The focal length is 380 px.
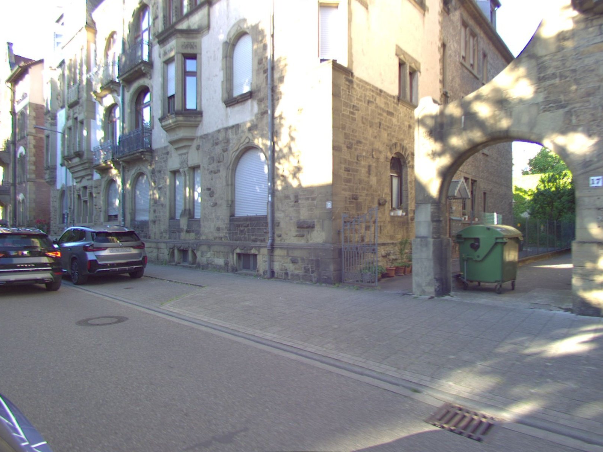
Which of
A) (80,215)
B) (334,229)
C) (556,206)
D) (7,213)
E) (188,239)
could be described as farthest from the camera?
(556,206)

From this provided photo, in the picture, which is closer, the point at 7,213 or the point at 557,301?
the point at 557,301

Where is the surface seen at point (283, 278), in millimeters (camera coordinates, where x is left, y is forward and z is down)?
(502, 10405, 1425)

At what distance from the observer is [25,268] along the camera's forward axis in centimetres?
825

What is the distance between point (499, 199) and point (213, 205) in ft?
57.1

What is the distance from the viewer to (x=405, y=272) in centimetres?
1106

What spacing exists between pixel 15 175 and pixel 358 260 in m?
34.6

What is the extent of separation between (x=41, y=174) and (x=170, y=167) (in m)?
21.9

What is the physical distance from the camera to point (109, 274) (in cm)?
1047

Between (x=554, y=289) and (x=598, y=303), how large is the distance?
279 centimetres

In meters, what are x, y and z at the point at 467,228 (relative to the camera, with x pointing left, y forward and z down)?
(-3.57, 8.03, 0.06)

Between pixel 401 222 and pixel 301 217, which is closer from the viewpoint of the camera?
pixel 301 217

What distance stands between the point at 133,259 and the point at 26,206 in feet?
83.5

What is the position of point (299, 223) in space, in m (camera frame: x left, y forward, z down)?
(0.05, 10.05, -0.07)

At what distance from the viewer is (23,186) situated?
100 ft

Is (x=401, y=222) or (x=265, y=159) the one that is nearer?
(x=265, y=159)

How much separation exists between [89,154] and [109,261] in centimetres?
1230

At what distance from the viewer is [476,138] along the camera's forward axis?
23.1 ft

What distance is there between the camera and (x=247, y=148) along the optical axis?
38.7ft

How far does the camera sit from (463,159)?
24.5ft

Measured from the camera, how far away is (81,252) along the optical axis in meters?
10.2

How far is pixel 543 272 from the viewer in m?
11.5

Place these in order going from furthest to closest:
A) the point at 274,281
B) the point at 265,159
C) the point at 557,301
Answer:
the point at 265,159, the point at 274,281, the point at 557,301
